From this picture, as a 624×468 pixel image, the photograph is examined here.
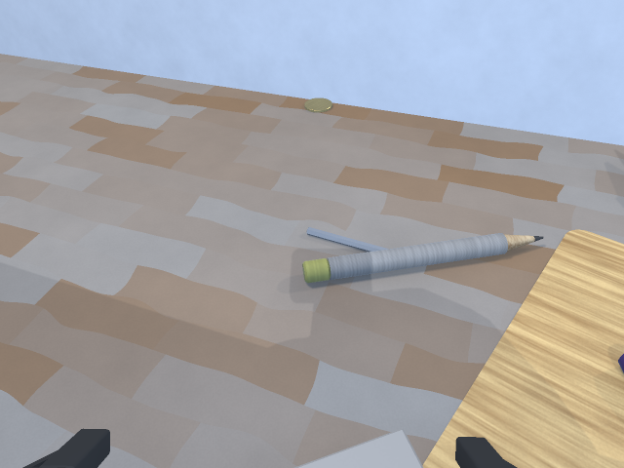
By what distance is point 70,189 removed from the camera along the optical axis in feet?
1.035

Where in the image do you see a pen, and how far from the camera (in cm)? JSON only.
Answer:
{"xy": [412, 256], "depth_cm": 24.5}

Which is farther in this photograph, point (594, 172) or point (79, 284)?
point (594, 172)

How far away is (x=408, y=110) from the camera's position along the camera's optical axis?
0.752 metres

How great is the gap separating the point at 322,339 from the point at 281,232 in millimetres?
77

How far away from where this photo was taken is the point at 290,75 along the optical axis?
79.1cm

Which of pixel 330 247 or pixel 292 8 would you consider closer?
pixel 330 247

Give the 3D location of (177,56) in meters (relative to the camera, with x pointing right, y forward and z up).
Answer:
(-0.228, 0.849, 0.303)

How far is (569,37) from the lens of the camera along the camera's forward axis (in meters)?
0.612

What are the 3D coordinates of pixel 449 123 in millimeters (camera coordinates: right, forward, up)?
(101, 365, 81)

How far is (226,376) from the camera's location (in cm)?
20.7

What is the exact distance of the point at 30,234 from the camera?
28.2cm

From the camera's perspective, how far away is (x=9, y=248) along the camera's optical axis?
0.899 feet

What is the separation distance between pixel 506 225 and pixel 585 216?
0.151 ft

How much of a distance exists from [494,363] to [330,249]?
99 millimetres

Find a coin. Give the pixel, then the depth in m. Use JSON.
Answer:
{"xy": [318, 104], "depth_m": 0.390}

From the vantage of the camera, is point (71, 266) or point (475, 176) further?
point (475, 176)

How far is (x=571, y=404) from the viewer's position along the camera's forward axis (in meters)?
0.192

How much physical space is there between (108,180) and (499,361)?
0.833ft
